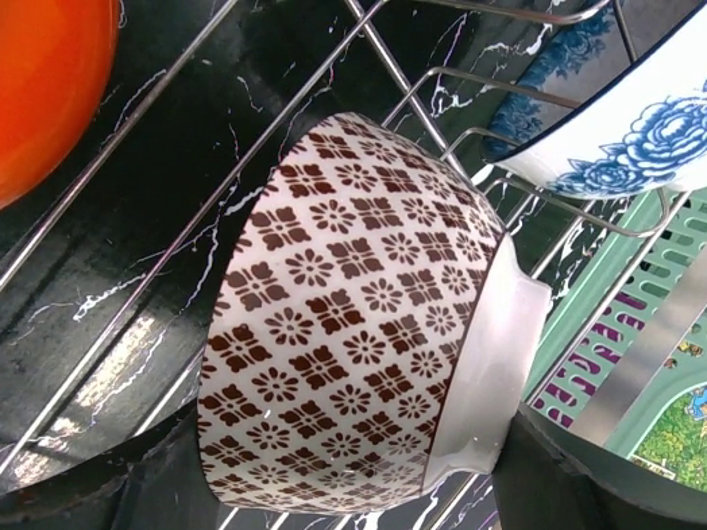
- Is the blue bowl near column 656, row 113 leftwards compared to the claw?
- nope
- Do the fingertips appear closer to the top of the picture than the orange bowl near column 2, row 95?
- Nope.
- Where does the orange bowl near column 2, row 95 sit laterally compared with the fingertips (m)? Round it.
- That's 0.05 m to the left.
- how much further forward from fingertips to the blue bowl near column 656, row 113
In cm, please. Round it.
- Approximately 4 cm.
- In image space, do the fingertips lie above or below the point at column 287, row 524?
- In the picture, the fingertips are above the point at column 287, row 524.
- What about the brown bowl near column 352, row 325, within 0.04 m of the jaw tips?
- nope
